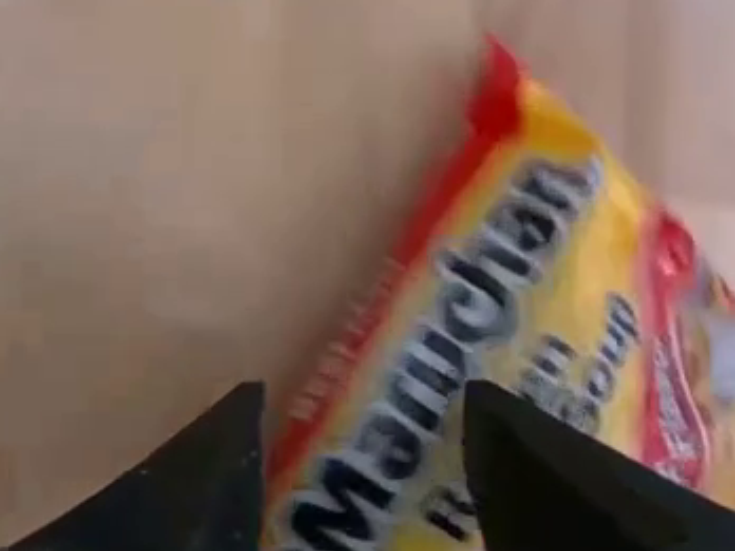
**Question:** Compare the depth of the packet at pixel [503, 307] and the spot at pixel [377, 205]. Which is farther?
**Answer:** The spot at pixel [377, 205]

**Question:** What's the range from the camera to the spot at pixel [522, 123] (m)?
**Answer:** About 0.127 meters

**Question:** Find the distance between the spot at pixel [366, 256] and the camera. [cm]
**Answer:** About 13.6 centimeters

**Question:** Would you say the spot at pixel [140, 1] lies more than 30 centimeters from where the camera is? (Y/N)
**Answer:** N

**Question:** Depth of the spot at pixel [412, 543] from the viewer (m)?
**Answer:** About 0.110 meters

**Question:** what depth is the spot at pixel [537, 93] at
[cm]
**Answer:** About 13.1 centimeters

